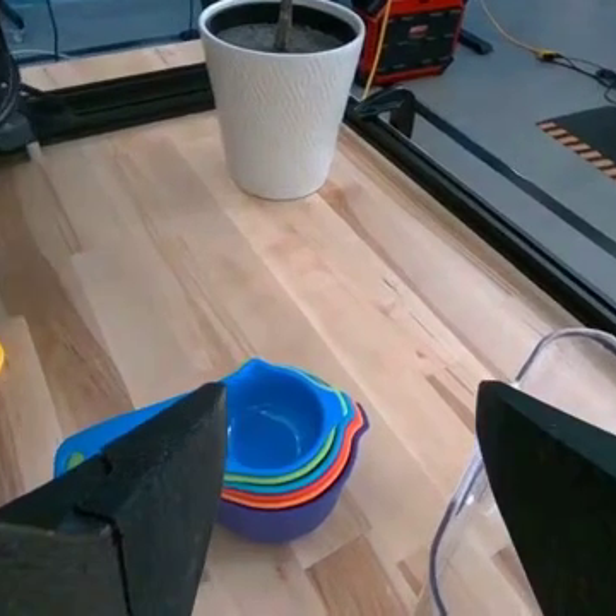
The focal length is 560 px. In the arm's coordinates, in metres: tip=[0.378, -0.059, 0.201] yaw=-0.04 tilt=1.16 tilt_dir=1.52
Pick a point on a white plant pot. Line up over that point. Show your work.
White plant pot: at (283, 94)
Going straight down, the gripper lands: below the picture
Offset right in the picture ≈ -0.028 m
Offset up in the picture ≈ 0.349 m
Picture right, in the arm's axes = (cos(yaw), sin(yaw)) = (cos(-0.04), sin(-0.04)) = (0.999, -0.040)
Picture up, in the arm's axes = (-sin(yaw), cos(yaw)) = (0.040, 0.999)
Move = offset right × picture right + offset up × picture up = -0.028 × (0.999, -0.040) + 0.349 × (0.040, 0.999) = (-0.014, 0.350) m
New position = tip + move = (0.378, -0.059) + (-0.014, 0.350) = (0.364, 0.291) m
Distance to move = √((-0.014)² + 0.350²) = 0.350 m
Lined up before moving (within 0.02 m)? 0.350 ≥ 0.02, so no
